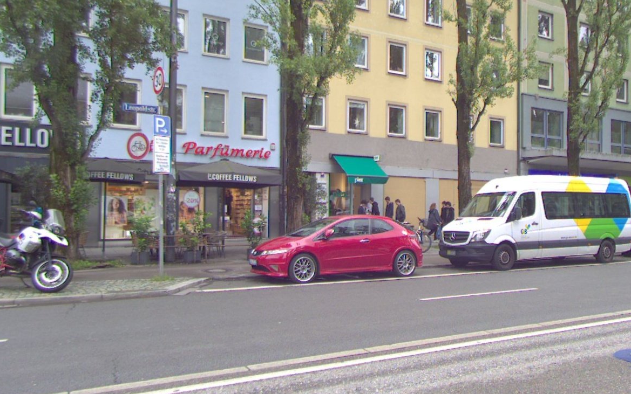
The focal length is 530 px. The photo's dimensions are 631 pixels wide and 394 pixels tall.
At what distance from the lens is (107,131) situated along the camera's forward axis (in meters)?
20.5

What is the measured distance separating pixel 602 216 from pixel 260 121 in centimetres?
1394

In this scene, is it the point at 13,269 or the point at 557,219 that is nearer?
the point at 13,269

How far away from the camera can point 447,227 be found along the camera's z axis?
14312 millimetres

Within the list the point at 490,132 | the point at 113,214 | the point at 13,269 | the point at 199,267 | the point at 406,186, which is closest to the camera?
the point at 13,269

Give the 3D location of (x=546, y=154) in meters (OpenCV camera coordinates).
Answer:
(12.94, -2.30, 28.76)

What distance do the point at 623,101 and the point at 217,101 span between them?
89.1ft

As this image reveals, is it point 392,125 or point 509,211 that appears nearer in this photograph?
point 509,211

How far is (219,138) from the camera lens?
22278 mm

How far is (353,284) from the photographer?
10112 mm

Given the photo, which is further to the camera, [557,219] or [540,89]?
[540,89]

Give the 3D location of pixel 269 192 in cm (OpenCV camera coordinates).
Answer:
(-194, -18, 2314)

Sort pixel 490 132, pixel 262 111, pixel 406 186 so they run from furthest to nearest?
pixel 490 132
pixel 406 186
pixel 262 111

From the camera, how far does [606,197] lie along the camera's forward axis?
1708 centimetres

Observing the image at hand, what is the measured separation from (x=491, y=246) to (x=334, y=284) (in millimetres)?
4732

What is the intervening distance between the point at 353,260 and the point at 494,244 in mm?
4200

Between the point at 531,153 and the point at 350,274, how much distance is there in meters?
20.6

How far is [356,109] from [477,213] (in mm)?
12810

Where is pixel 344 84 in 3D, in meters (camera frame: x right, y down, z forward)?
(1.38, -5.07, 24.88)

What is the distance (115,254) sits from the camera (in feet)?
53.5

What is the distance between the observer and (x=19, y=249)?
9.90m

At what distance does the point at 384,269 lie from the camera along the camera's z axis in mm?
13260

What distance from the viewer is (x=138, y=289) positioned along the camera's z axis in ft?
32.2
